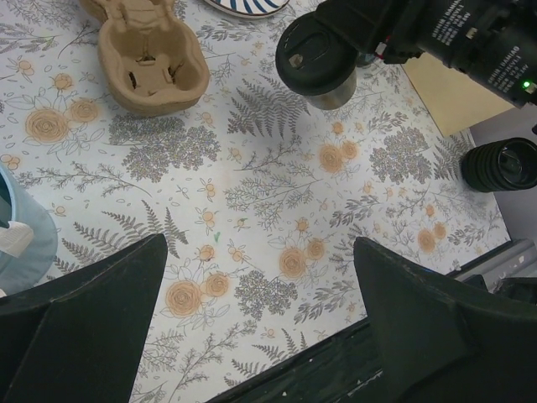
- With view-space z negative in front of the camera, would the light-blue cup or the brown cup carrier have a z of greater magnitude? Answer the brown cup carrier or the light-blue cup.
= the brown cup carrier
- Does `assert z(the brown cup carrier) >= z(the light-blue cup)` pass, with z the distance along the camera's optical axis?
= yes
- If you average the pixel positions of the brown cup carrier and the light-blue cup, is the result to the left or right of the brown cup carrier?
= left
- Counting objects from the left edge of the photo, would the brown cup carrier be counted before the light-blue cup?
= no
